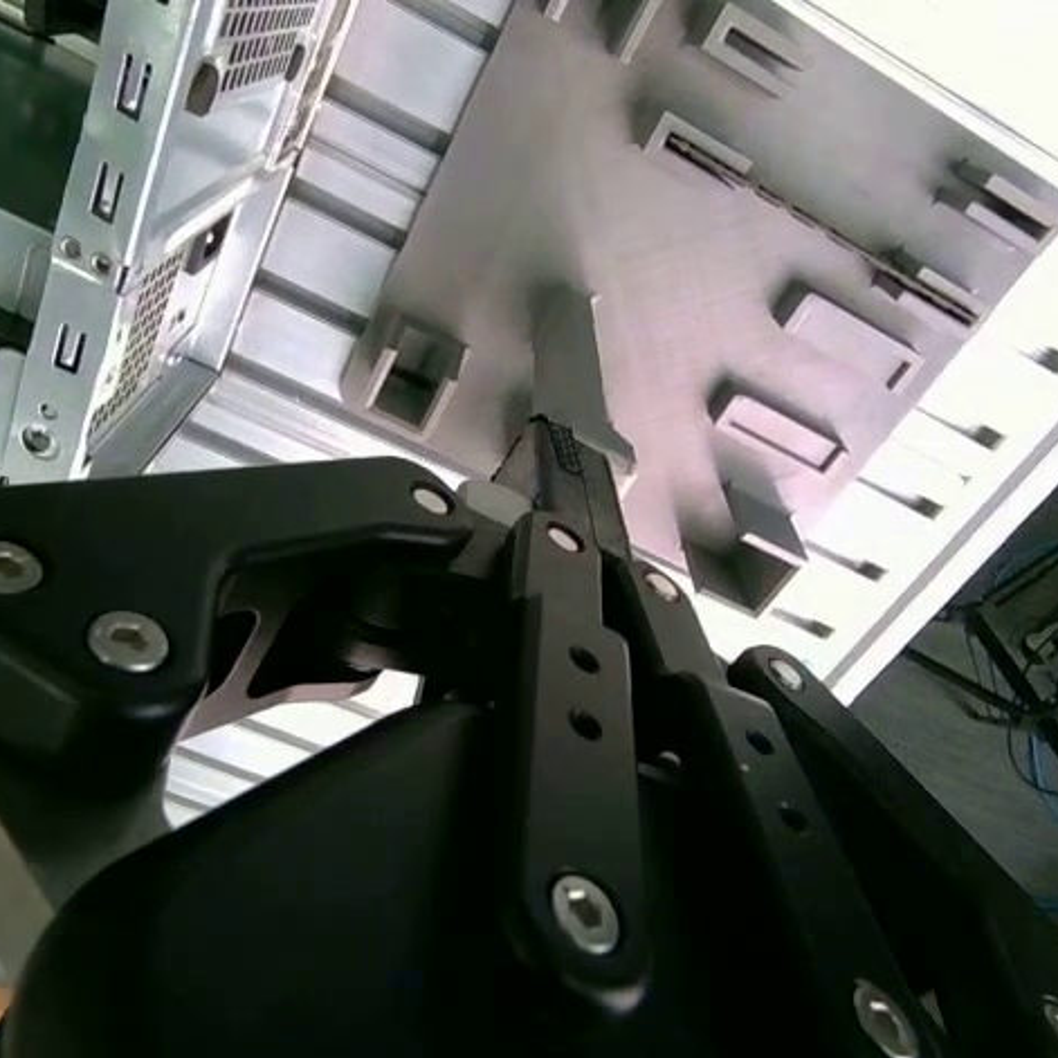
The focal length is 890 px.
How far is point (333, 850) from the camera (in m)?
0.069
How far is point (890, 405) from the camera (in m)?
0.372
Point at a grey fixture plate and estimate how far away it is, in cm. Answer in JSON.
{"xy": [546, 201], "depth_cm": 33.6}
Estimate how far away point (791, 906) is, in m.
0.073
